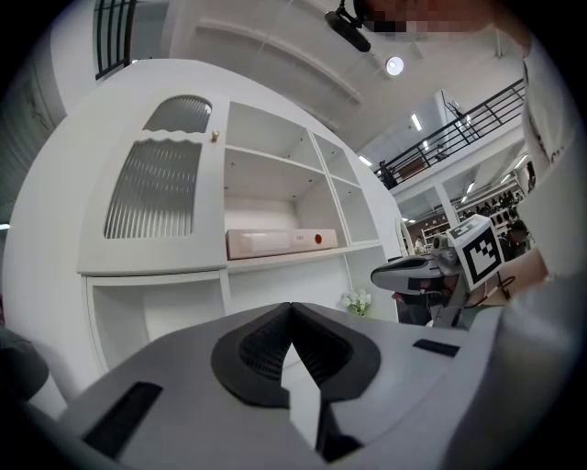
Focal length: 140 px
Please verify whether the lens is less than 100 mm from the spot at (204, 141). No
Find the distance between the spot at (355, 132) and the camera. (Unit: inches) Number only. 146.8
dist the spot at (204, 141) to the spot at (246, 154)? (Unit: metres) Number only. 0.119
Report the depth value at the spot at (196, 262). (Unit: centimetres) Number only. 20.1
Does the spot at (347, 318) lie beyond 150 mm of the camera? No
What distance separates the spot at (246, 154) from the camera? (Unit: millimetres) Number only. 355
